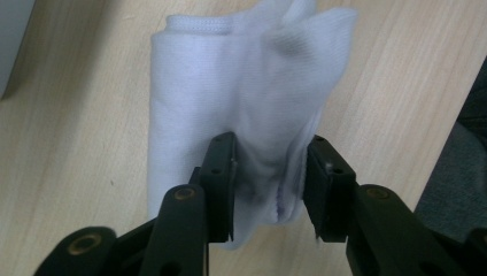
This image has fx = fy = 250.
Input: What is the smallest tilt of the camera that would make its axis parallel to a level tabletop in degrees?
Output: 80
